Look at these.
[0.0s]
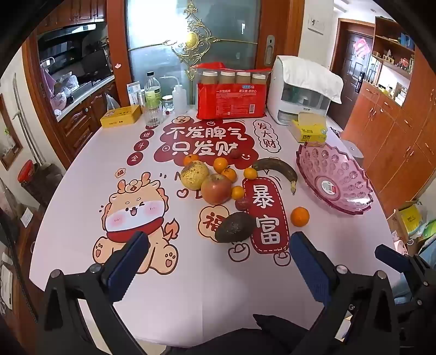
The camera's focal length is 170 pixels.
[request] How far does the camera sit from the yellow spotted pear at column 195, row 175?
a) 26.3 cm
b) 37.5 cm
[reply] b
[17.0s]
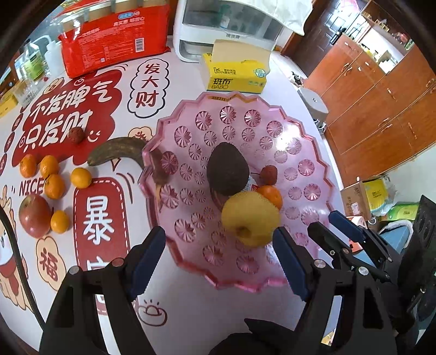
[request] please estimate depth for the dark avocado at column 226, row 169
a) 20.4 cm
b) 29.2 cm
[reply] a
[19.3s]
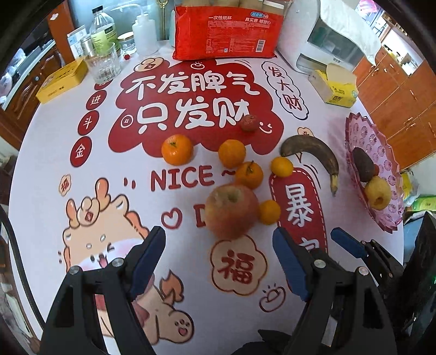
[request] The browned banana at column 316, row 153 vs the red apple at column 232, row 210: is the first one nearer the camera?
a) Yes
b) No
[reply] b
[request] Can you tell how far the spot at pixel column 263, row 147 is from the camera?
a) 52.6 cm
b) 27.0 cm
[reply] b
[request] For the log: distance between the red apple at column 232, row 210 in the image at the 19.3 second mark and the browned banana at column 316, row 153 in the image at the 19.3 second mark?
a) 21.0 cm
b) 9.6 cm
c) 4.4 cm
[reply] a
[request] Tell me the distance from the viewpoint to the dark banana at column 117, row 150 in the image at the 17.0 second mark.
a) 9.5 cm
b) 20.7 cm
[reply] b
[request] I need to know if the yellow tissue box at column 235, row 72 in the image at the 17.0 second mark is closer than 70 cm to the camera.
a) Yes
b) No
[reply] a
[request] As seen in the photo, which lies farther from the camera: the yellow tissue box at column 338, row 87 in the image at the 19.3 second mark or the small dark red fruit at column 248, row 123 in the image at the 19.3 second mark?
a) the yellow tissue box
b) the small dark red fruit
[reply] a
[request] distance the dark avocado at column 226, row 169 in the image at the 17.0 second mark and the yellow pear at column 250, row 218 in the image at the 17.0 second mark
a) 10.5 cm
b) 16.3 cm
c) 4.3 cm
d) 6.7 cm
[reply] d
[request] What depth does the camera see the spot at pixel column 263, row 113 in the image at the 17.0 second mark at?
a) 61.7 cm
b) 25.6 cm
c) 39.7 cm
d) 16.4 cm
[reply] b
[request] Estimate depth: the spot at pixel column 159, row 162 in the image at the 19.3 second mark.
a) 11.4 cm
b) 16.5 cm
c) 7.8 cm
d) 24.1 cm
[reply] d
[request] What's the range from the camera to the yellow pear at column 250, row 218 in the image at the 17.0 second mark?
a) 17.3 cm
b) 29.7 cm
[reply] a
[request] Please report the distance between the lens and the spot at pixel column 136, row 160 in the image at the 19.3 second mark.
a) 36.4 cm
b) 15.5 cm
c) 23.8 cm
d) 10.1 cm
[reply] c
